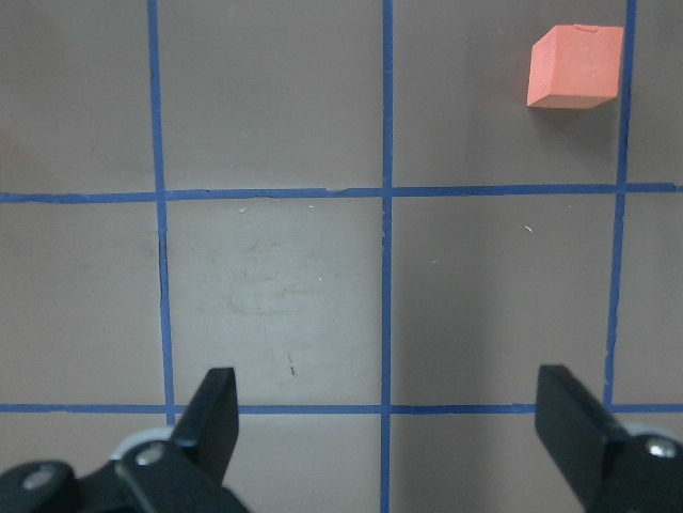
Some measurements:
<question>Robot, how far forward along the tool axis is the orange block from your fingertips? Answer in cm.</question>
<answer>32.1cm</answer>
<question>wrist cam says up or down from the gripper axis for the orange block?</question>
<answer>up</answer>
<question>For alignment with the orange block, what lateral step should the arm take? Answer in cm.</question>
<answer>right 18.2cm</answer>
